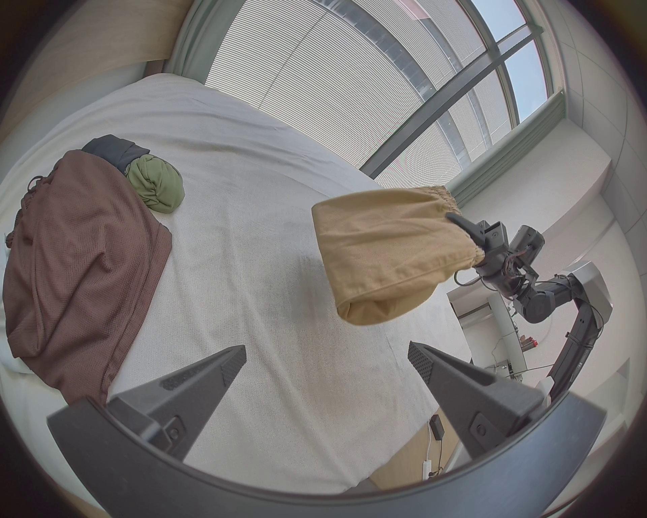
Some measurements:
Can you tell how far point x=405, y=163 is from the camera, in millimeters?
1295
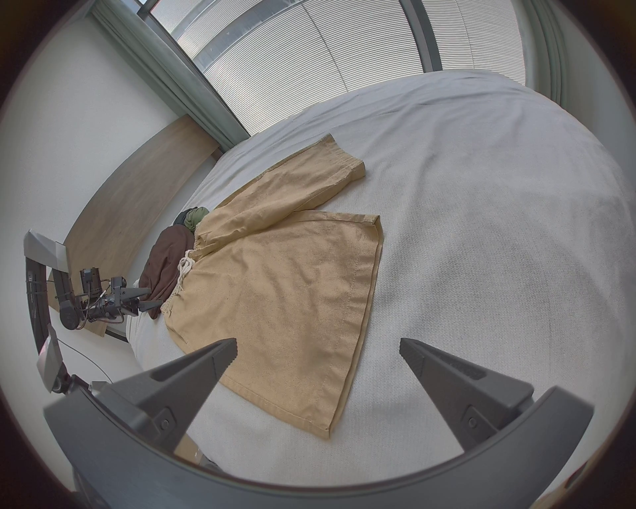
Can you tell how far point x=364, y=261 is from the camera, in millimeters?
189
